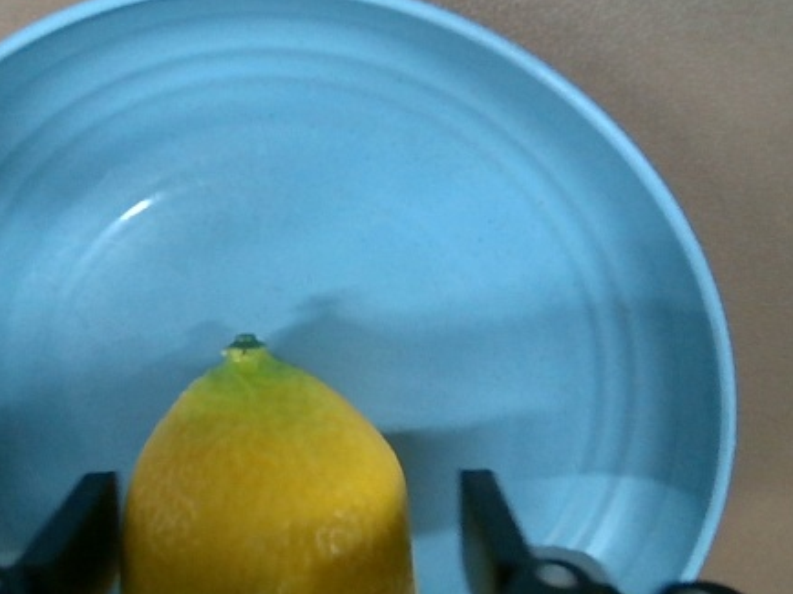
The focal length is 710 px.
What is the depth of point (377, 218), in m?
0.154
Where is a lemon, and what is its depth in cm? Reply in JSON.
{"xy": [265, 527], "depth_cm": 12.2}
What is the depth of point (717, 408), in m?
0.140
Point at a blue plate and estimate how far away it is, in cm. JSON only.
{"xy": [318, 165], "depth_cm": 15.1}
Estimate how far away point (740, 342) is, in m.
0.165
